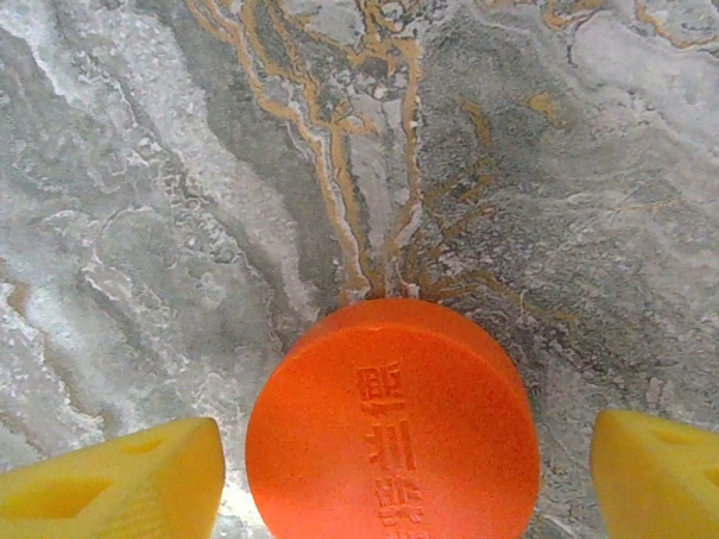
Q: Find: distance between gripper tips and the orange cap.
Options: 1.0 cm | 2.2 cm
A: 1.0 cm
